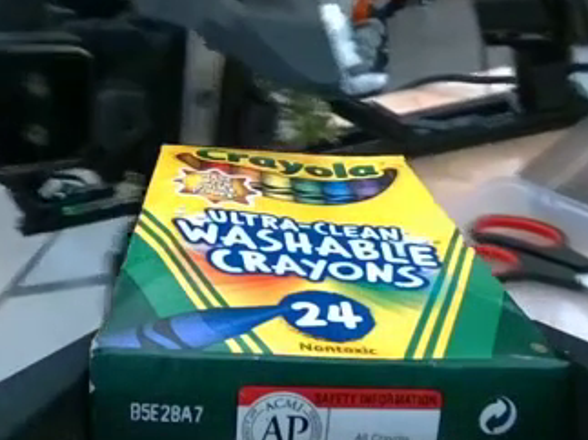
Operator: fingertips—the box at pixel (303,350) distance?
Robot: 0.025 m
